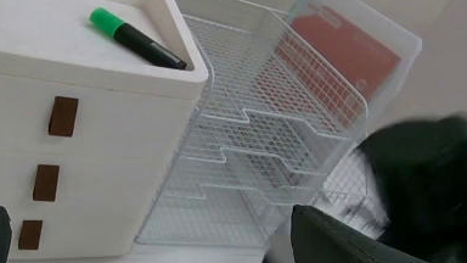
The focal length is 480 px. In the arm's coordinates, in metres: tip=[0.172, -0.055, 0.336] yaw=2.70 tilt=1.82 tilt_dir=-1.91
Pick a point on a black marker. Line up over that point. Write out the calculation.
Black marker: pixel (106, 22)
Where the gripper would land: below the image
Gap right in the image ~ -0.030 m
Gap up in the image ~ 0.346 m
Image right, in the arm's axes = (cos(yaw), sin(yaw)) = (cos(2.70), sin(2.70)) = (-0.904, 0.427)
Image up, in the arm's axes = (-sin(yaw), cos(yaw)) = (-0.427, -0.904)
Move = gap right * image right + gap up * image up = -0.030 * (-0.904, 0.427) + 0.346 * (-0.427, -0.904) = (-0.121, -0.326) m
Target = tip + move = (0.172, -0.055) + (-0.121, -0.326) = (0.051, -0.381) m
Distance to move = sqrt((-0.121)**2 + (-0.326)**2) = 0.348 m
Lined up already (within 0.02 m)? 0.348 >= 0.02, so no
